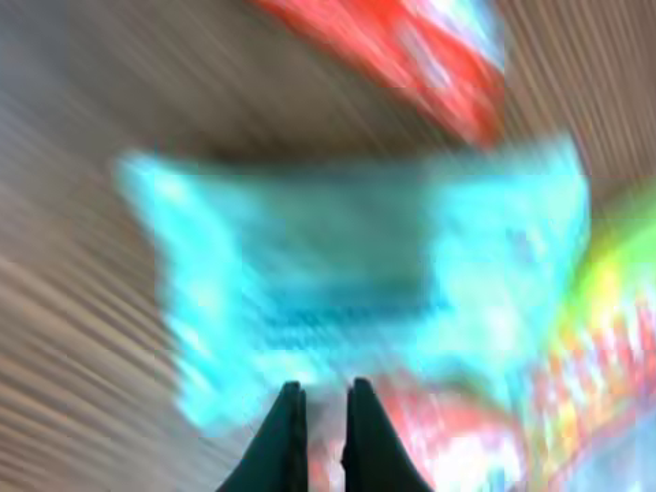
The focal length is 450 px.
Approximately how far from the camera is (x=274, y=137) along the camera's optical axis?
131 mm

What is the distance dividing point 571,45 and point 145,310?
163 millimetres

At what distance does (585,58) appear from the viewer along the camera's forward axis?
0.472 ft

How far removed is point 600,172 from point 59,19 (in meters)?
0.180

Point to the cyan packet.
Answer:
[357, 289]

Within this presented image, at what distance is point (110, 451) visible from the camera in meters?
0.170

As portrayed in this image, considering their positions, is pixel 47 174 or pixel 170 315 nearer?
pixel 47 174

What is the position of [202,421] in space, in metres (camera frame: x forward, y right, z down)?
(0.174, -0.049, 0.069)

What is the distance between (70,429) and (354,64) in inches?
6.31

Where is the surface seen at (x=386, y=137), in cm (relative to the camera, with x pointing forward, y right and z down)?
(13.9, 1.8, -3.4)

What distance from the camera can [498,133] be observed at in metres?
0.148

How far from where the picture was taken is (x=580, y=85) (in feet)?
0.485

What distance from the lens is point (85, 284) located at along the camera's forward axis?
13.8 centimetres

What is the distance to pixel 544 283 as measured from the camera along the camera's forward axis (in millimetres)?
165

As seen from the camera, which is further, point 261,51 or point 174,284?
point 174,284

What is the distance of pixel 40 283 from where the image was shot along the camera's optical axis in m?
0.134
